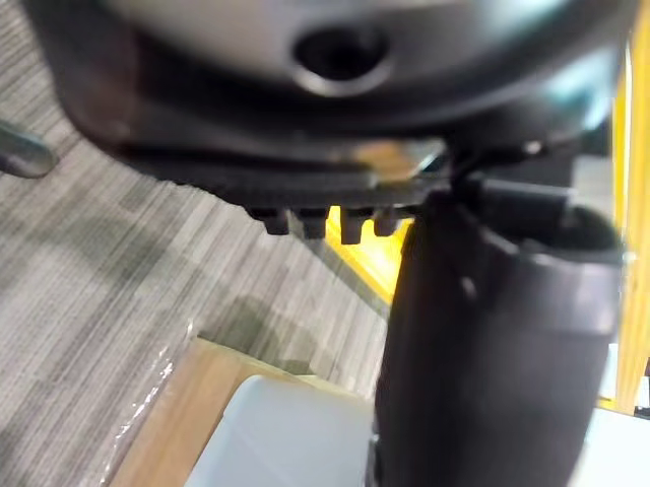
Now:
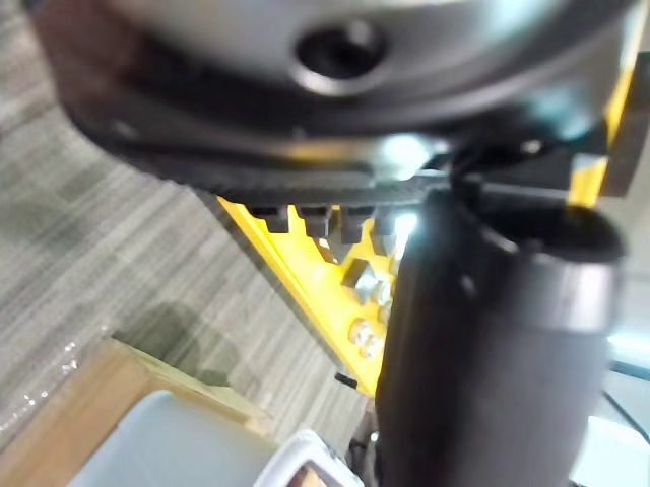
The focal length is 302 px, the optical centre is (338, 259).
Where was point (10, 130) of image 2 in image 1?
[66, 151]
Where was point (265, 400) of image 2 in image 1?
[350, 384]
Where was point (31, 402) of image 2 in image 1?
[140, 408]
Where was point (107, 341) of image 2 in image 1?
[194, 341]
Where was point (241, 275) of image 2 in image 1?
[300, 262]
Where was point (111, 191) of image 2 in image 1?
[167, 198]
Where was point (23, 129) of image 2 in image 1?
[78, 149]
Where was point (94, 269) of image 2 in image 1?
[169, 274]
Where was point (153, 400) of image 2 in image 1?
[250, 383]
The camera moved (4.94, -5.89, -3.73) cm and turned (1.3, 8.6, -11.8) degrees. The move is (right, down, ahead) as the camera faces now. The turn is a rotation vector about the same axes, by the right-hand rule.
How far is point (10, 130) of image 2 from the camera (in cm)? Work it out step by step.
In image 1: (66, 151)
Lens distortion: too large to triangulate
Depth ≈ 48.2 cm
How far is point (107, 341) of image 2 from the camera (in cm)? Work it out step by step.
In image 1: (194, 341)
Lens distortion: small
Corrected for the turn = (194, 341) rotated by (-1.3, -8.6, 11.8) degrees = (116, 317)
Disparity in y = 317 − 341 = -24 px
Pixels from centre = 317 − 259 = 58 px
Depth = (focal length × move down − pixels from centre × move ahead) / disparity = (302 × (-5.89) − 58 × (-3.73)) / (-24) = (-1778.78 − (-216.34)) / (-24) = -1562.44 / (-24) = 65.1 cm
